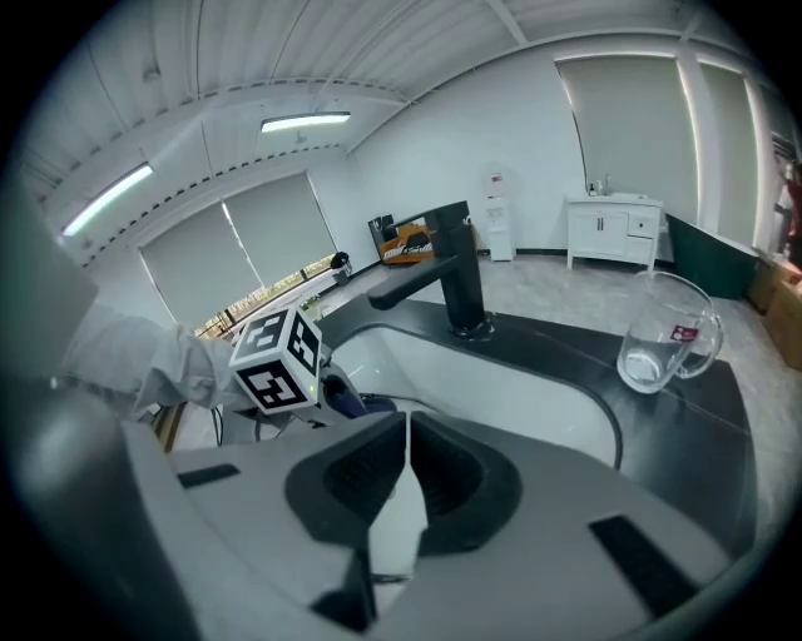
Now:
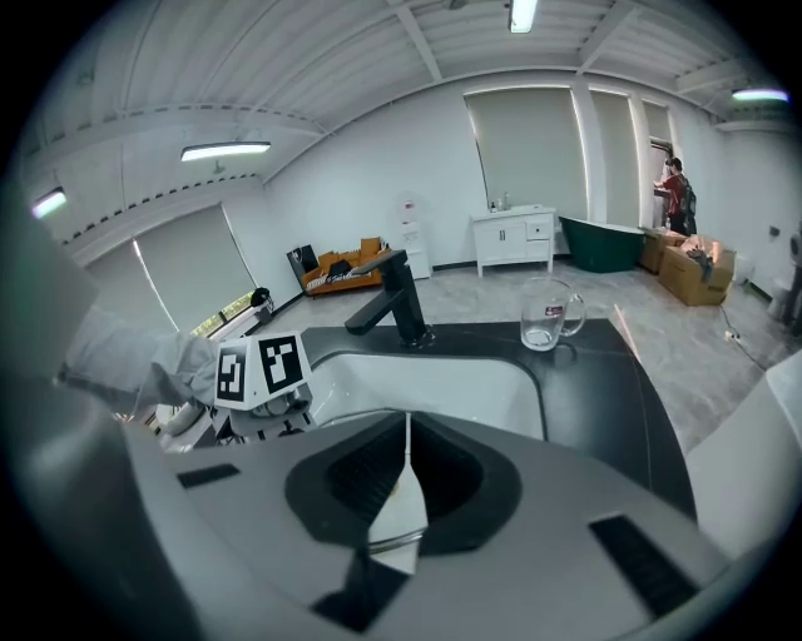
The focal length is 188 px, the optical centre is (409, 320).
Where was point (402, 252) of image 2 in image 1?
[461, 204]
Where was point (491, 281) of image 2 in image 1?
[581, 275]
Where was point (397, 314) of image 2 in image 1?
[448, 292]
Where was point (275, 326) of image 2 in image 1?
[350, 288]
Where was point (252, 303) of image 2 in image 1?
[332, 265]
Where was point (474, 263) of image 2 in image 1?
[564, 252]
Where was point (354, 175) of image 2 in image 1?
[438, 145]
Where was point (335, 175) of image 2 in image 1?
[418, 145]
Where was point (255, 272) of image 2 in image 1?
[337, 237]
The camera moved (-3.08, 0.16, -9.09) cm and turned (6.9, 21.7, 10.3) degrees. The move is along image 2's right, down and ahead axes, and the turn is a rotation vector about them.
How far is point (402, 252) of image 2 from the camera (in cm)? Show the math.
In image 1: (461, 204)
Lens distortion: too large to triangulate
Depth ≈ 30.7 cm
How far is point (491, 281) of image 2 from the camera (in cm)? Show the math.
In image 1: (581, 275)
Lens distortion: too large to triangulate
Depth ≈ 222.9 cm
